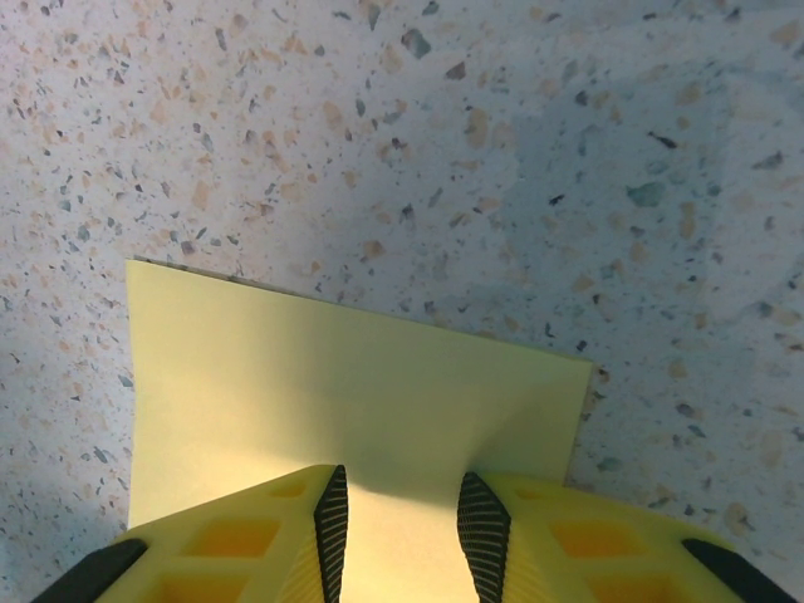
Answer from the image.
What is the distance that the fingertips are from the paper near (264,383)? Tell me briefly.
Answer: Measured from the fingertips, the paper is 0.036 m away.
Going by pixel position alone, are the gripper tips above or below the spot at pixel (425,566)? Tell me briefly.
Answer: The gripper tips appear above the spot at pixel (425,566) in the photo.
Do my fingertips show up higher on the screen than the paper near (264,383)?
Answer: No.
